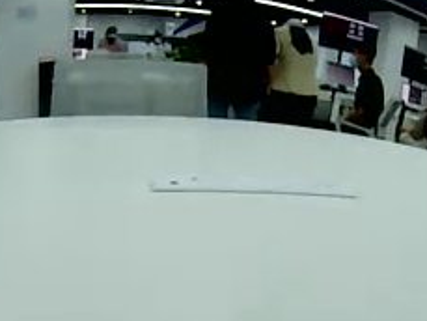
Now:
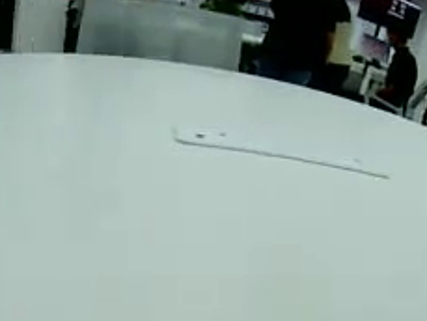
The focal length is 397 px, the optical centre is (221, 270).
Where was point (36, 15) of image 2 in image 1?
[8, 80]
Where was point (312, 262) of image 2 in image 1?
[294, 283]
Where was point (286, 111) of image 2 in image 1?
[258, 148]
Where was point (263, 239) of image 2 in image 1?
[246, 269]
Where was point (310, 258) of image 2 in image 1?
[291, 280]
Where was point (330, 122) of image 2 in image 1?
[302, 153]
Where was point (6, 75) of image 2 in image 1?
out of view
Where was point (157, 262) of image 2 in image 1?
[149, 300]
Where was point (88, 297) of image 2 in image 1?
out of view
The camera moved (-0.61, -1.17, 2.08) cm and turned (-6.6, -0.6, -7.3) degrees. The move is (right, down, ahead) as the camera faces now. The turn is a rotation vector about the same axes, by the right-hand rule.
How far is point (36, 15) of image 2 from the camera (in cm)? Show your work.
Match in image 1: (8, 80)
Lens distortion: too large to triangulate
Depth ≈ 444.4 cm
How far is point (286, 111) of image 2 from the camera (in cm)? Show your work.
Match in image 1: (258, 148)
Lens distortion: too large to triangulate
Depth ≈ 68.7 cm
